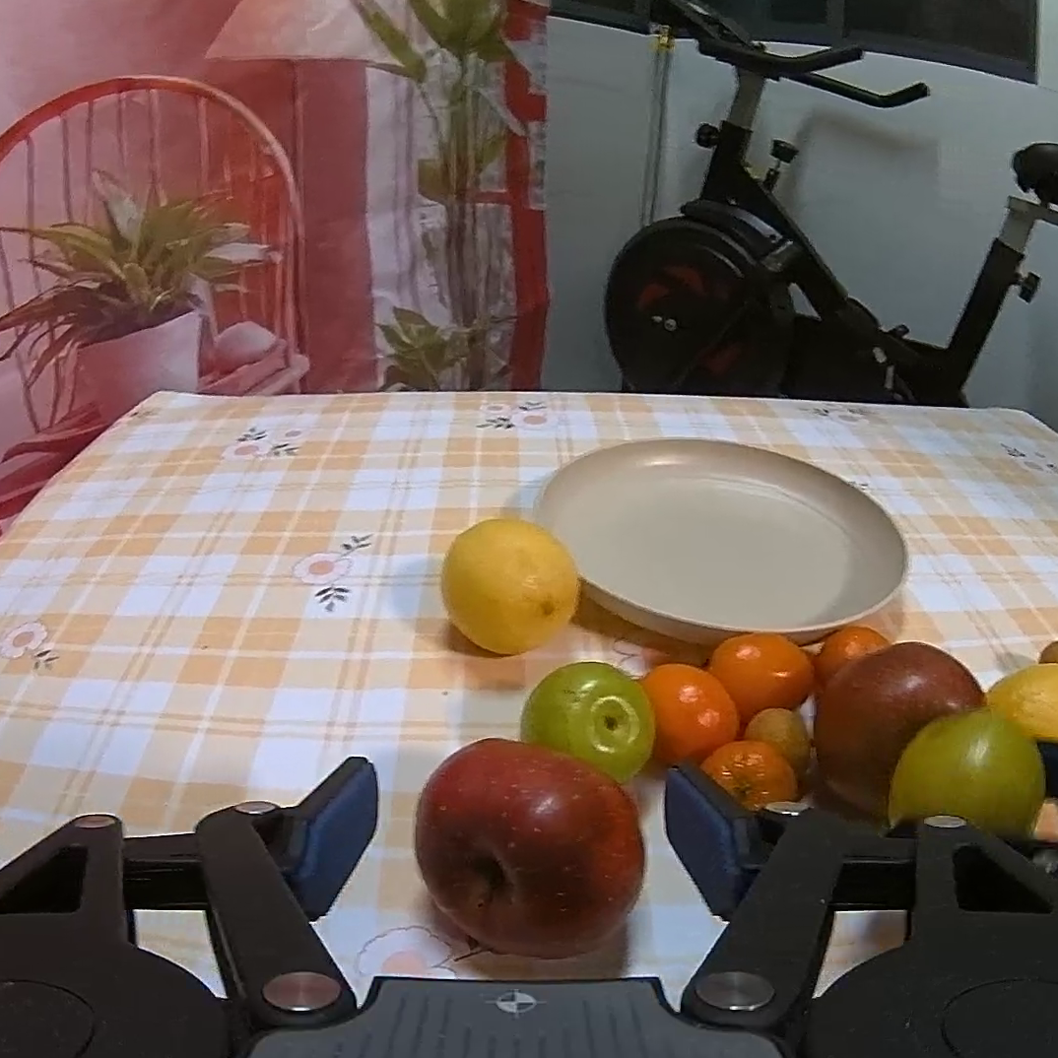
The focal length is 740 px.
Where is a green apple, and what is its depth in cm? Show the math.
Pixel: (590, 713)
Endpoints: (534, 688), (653, 740)
Span in the image = sqrt((653 - 534)**2 + (740 - 688)**2) = 130 px
True span ~ 4.3 cm
Distance = focal length * true span / span in the image = 740 * 4.3 / 130 = 24.5 cm
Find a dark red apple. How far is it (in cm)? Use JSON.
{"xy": [524, 837], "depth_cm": 17.7}
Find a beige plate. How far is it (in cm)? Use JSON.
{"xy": [705, 540], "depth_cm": 38.9}
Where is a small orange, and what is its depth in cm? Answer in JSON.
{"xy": [765, 673], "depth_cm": 26.8}
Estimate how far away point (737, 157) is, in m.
1.20
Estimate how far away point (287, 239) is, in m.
0.71
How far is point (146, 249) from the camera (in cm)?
57.3
